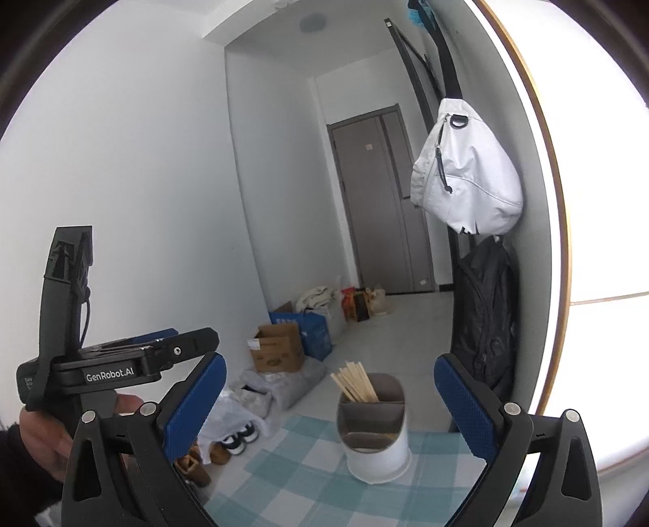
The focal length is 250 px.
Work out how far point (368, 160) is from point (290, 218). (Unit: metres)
About 1.19 m
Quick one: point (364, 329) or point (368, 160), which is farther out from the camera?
Point (368, 160)
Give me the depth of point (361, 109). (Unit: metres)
About 2.25 m
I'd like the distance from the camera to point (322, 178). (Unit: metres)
About 2.44 m
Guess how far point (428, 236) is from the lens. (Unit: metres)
About 2.39 m
